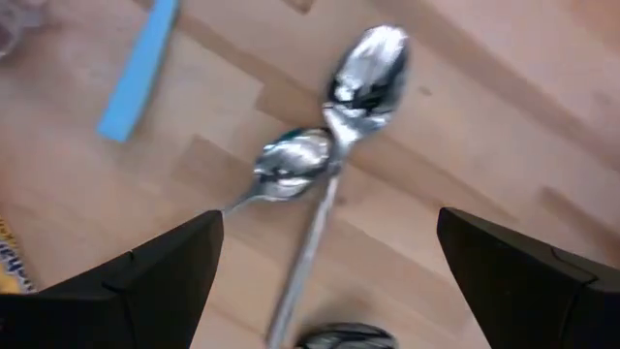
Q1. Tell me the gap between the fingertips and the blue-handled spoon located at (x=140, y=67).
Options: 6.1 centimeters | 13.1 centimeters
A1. 13.1 centimeters

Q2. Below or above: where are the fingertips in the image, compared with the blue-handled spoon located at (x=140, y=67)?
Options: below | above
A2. below

